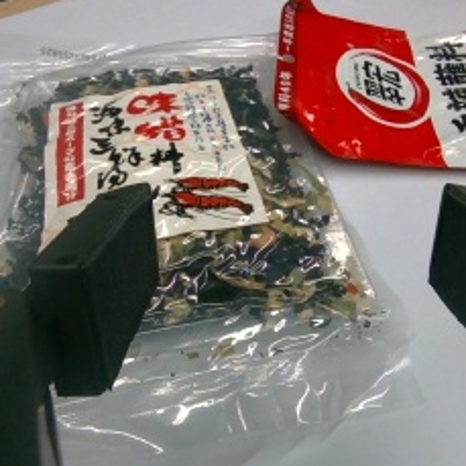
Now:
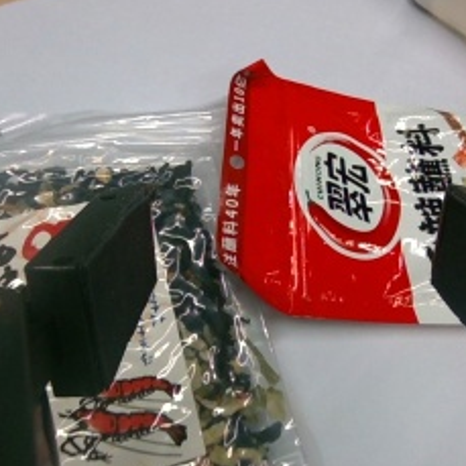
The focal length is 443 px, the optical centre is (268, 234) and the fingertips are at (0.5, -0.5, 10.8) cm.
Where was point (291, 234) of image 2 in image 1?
[334, 109]
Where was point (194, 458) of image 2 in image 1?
[259, 223]
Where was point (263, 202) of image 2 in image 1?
[310, 87]
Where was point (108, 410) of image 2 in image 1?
[193, 192]
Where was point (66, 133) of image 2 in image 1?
[154, 51]
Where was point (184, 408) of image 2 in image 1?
[251, 196]
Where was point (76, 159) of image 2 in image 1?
[162, 65]
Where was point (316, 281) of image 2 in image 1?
[357, 139]
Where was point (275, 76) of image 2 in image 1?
[317, 11]
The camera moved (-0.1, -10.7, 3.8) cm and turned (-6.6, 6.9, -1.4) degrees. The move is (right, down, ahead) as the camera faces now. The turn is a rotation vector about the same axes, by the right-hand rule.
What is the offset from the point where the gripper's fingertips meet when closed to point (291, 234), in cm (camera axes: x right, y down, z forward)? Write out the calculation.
In image 1: (334, 109)
Lens distortion: small
Without the rotation = (334, 109) rotated by (6.6, -6.9, 1.4) degrees = (285, 55)
Parallax in y = 55 - 234 = -179 px
Pixels from centre = 55 - 234 = -179 px
Depth = (focal length * move down - pixels from centre * move ahead) / parallax = (443 * (-10.7) - (-179) * 3.8) / (-179) = (-4740.1 - (-680.2)) / (-179) = -4059.9 / (-179) = 22.7 cm
Right of the camera = (x - centre x) * depth / focal length = (291 - 268) * 22.7 / 443 = 1.2 cm
Down from the camera = (y - centre y) * depth / focal length = (234 - 234) * 22.7 / 443 = 0.0 cm
Offset = (right, down, depth) - fingertips = (1.2, 0.0, 22.7) - (0.5, -0.5, 10.8) = (0.7, 0.5, 11.9) cm
Would closing now pinch that exact spot? no
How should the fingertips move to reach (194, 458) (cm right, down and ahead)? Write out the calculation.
In image 1: (259, 223)
Lens distortion: small
Without the rotation = (259, 223) rotated by (6.6, -6.9, 1.4) degrees = (206, 170)
Parallax in y = 170 - 458 = -288 px
Pixels from centre = 170 - 234 = -64 px
Depth = (focal length * move down - pixels from centre * move ahead) / parallax = (443 * (-10.7) - (-64) * 3.8) / (-288) = (-4740.1 - (-243.2)) / (-288) = -4496.9 / (-288) = 15.6 cm
Right of the camera = (x - centre x) * depth / focal length = (194 - 268) * 15.6 / 443 = -2.6 cm
Down from the camera = (y - centre y) * depth / focal length = (458 - 234) * 15.6 / 443 = 7.9 cm
Offset = (right, down, depth) - fingertips = (-2.6, 7.9, 15.6) - (0.5, -0.5, 10.8) = (-3.1, 8.4, 4.8) cm
Would closing now pinch that exact spot? no
